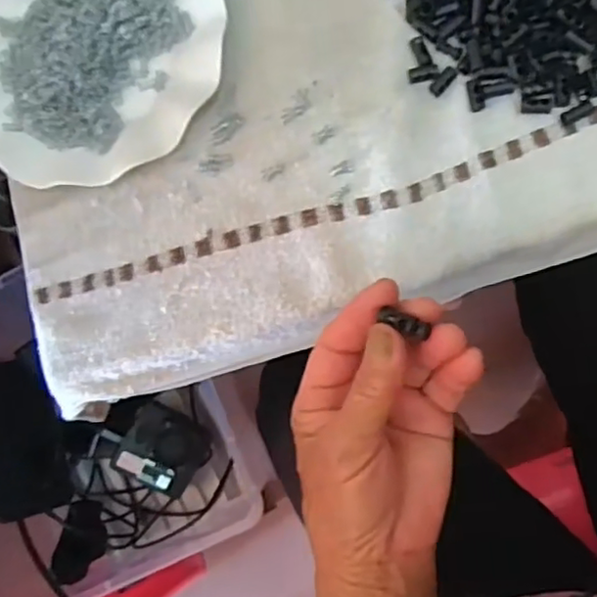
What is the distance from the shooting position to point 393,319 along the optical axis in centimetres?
28.7

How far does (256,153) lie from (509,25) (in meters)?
0.169

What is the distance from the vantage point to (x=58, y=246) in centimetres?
43.2

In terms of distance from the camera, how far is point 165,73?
42.8cm

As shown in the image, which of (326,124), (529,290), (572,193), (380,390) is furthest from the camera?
(529,290)

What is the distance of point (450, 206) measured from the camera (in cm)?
37.7

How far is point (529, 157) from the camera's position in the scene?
369 millimetres

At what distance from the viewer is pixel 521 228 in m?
0.367

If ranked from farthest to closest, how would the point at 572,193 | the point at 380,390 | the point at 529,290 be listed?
the point at 529,290 → the point at 572,193 → the point at 380,390

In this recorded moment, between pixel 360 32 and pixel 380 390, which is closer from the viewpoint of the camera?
pixel 380 390

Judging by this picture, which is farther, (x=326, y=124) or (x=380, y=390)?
(x=326, y=124)

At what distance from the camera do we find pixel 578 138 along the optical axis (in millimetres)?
364

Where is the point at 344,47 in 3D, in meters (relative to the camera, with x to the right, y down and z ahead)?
(0.030, -0.160, 0.406)

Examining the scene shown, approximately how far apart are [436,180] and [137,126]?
0.635ft

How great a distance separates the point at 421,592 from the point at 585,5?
1.095ft

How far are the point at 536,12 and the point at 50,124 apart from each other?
310mm

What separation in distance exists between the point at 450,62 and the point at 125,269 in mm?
242

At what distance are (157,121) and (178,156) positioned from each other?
0.024 m

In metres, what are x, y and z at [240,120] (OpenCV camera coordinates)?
(-0.037, -0.114, 0.413)

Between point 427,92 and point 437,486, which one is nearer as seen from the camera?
point 437,486

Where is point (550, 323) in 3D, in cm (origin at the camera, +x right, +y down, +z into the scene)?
(19.1, 1.9, 47.1)

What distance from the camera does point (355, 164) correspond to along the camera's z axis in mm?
393

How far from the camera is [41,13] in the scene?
44.0cm
